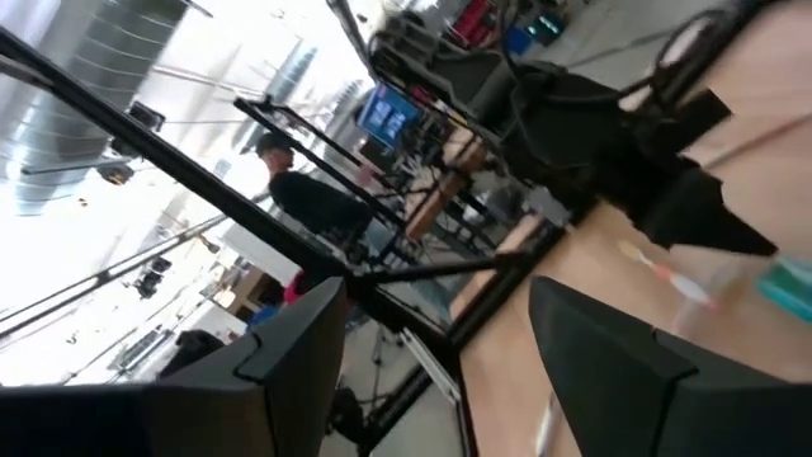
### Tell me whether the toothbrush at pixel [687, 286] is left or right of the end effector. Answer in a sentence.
To line up with the toothbrush at pixel [687, 286], the gripper must shift right.

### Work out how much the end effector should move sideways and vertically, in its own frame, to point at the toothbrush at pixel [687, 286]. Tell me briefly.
Shift 25.2 cm to the right and 13.0 cm down.

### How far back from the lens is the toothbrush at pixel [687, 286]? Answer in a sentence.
Along the camera's viewing axis, the toothbrush at pixel [687, 286] is 38.0 cm out.

